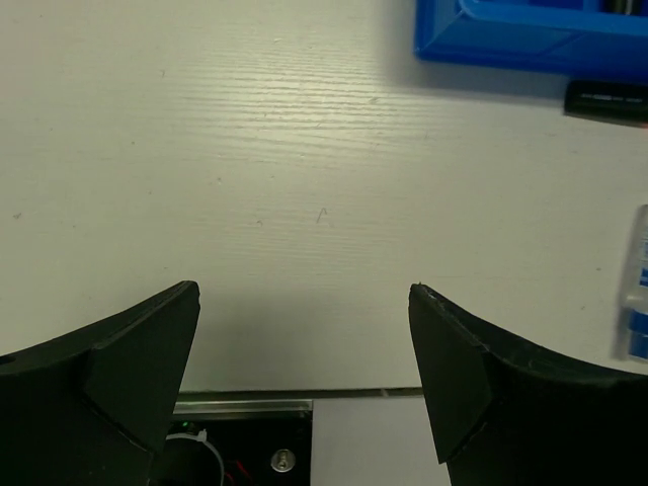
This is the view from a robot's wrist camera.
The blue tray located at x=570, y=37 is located 22.4cm from the end effector's fingertips.
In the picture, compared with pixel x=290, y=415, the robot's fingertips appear higher.
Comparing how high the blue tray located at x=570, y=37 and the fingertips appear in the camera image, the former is higher.
